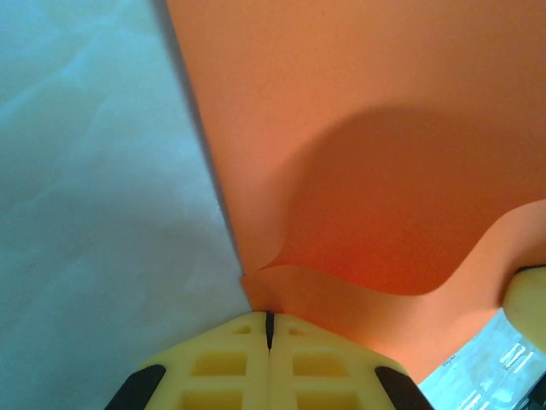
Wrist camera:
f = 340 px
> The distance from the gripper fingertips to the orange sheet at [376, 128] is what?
6.4 cm, roughly.
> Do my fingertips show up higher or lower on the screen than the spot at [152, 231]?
The fingertips are lower in the 2D image.
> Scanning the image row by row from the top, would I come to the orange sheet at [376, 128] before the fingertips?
Yes.
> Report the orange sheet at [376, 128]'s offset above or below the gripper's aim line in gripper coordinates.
Shift 5.1 cm up.
